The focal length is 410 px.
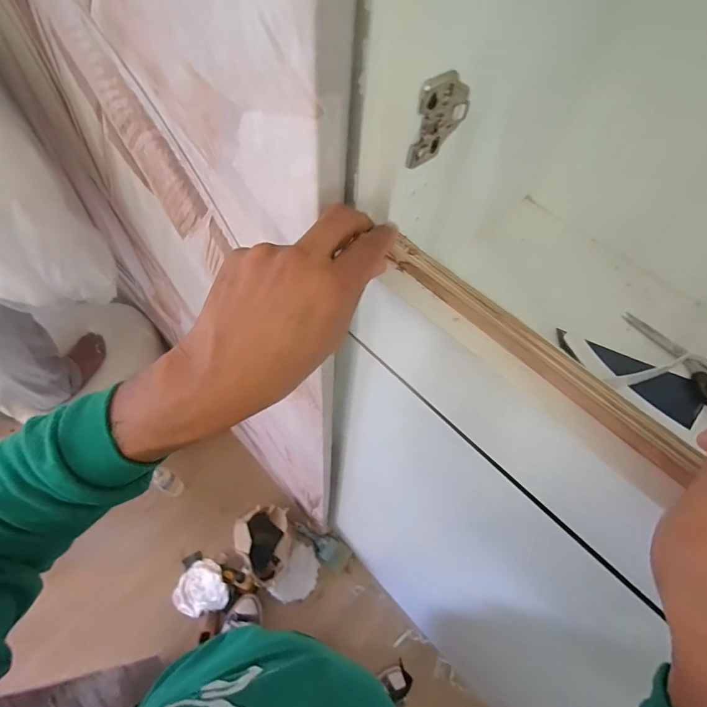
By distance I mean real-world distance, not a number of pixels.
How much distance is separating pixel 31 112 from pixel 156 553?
127.7cm

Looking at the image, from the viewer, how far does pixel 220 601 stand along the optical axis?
4.049ft

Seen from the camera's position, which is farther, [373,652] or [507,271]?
[373,652]

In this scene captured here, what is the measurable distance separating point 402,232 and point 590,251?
279 millimetres

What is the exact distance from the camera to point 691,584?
18.9cm

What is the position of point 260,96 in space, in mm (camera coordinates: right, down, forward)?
(-55, -152, 242)

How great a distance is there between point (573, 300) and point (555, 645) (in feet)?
4.344

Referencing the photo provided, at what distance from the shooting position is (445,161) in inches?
12.15

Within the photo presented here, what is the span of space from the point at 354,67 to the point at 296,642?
51.2 cm

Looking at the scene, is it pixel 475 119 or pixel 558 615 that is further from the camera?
pixel 558 615

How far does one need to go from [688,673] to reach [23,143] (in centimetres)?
84.9

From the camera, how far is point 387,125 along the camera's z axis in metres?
0.254

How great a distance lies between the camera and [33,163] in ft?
1.900

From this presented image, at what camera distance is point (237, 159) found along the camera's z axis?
0.306 metres

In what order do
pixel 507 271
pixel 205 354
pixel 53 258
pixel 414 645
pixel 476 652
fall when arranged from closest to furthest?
pixel 205 354
pixel 507 271
pixel 53 258
pixel 414 645
pixel 476 652

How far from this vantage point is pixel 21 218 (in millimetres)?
503

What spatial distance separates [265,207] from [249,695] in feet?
1.221

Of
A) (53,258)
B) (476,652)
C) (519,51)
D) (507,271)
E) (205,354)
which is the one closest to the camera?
(205,354)

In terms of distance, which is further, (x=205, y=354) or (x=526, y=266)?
(x=526, y=266)

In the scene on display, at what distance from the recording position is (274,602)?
1246 millimetres

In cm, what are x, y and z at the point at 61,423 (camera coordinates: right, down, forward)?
(-18.3, 4.4, 25.5)

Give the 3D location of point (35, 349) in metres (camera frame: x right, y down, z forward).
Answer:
(-0.733, -0.009, 0.941)

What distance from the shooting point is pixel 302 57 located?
0.199m
